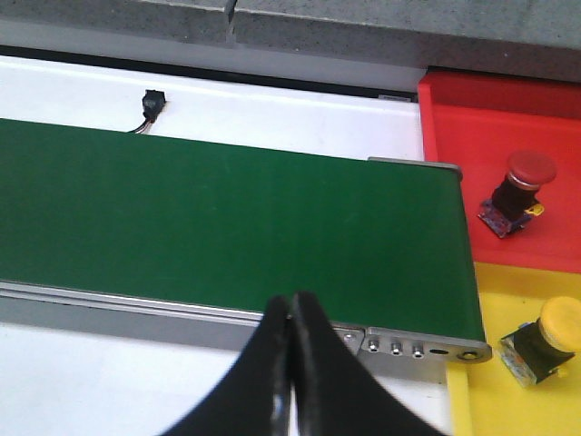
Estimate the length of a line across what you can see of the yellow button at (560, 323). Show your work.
True size: about 3.4 cm
Edges: (560, 297), (560, 350)
Size in pixels = 350 - 297 = 53 px
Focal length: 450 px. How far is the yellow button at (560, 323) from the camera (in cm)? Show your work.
Depth = focal length * true size / size in pixels = 450 * 3.4 / 53 = 28.9 cm
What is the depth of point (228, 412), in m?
0.067
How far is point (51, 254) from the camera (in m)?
0.308
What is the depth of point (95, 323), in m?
0.333
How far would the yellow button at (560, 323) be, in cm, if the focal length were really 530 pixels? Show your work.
Depth = focal length * true size / size in pixels = 530 * 3.4 / 53 = 34.0 cm
